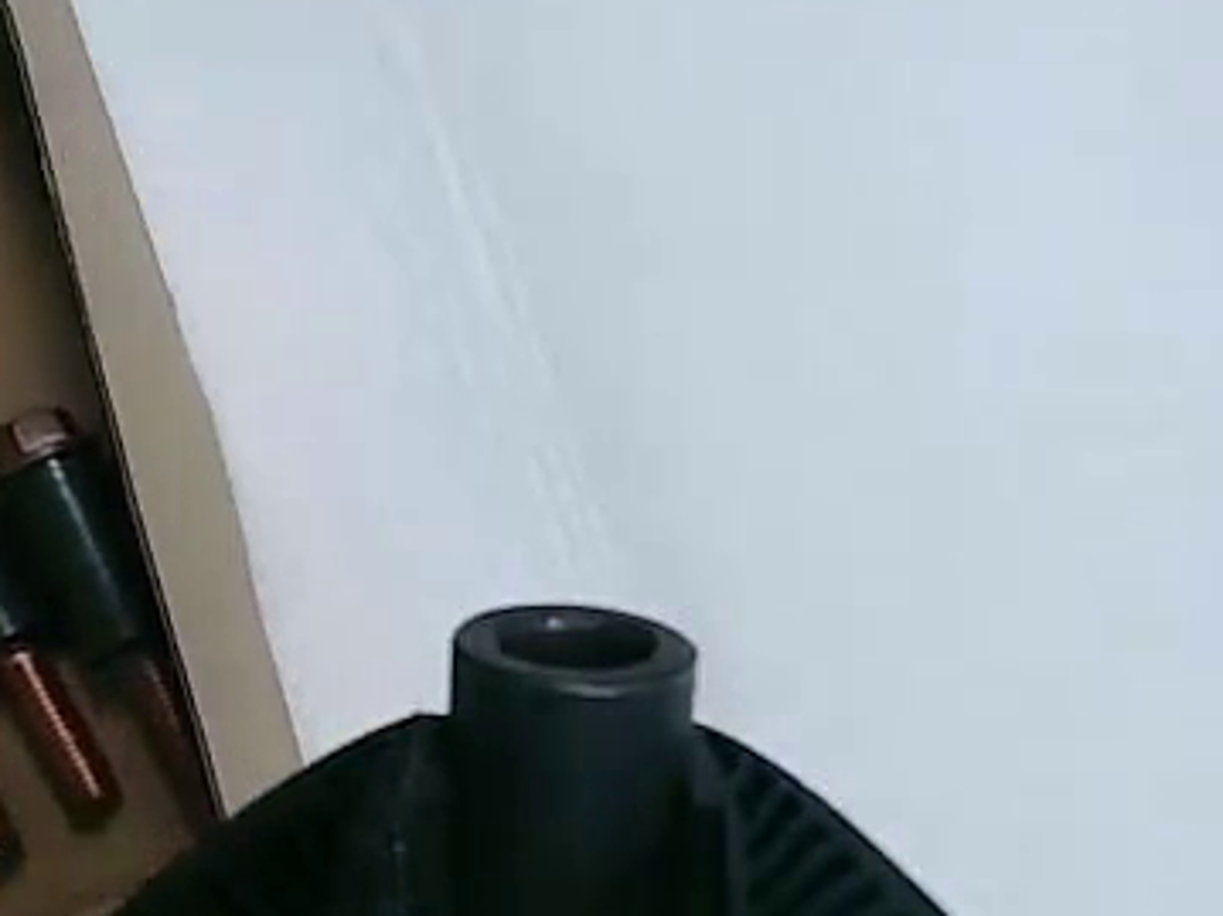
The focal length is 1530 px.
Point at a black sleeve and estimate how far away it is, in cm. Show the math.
Pixel: (567, 910)
Edge pixels: (454, 855), (692, 864)
Span in the image = sqrt((692 - 454)^2 + (864 - 855)^2) = 238 px
Real span ≈ 2.1 cm
Distance = focal length * real span / span in the image = 1530 * 2.1 / 238 = 13.5 cm
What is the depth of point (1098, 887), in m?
0.251
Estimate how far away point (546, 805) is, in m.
0.126
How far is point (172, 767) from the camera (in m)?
0.265
